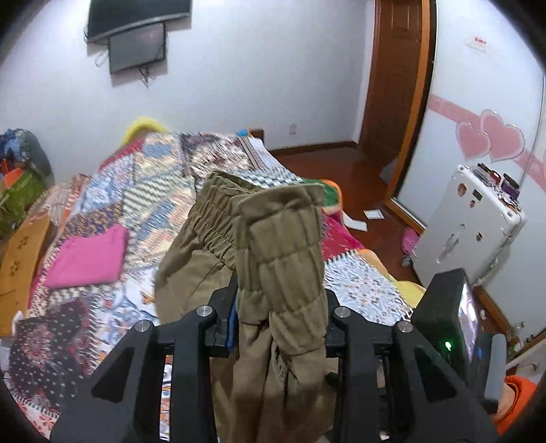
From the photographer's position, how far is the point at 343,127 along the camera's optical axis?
204.9cm

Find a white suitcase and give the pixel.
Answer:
[470,218]

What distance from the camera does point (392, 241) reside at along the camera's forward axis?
1118mm

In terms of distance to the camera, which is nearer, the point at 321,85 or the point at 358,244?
the point at 358,244

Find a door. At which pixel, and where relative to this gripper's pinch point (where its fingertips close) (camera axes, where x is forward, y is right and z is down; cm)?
[392,68], offset (120.9, 110.5, -145.3)

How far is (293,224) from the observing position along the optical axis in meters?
0.072

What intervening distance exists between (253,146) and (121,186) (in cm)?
44.5

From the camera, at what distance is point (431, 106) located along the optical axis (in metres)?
0.789

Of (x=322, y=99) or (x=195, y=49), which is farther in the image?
(x=322, y=99)

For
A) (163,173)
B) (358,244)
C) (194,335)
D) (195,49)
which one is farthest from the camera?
(195,49)

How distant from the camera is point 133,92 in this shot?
3.206 ft

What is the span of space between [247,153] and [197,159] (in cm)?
15.1

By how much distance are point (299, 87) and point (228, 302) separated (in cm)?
188.7

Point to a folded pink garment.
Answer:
[91, 256]

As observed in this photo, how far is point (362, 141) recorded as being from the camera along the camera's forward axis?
205.8 centimetres

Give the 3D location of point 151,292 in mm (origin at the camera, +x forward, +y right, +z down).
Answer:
(267, -187, 111)

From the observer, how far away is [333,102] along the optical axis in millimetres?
1779

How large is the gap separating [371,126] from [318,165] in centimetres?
79.7

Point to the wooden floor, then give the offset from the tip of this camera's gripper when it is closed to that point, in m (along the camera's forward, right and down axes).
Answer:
(341, 163), offset (1.754, 0.643, -0.574)

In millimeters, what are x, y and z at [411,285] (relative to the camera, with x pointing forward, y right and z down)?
(289, 234, 110)

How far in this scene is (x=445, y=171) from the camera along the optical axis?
2.798 ft
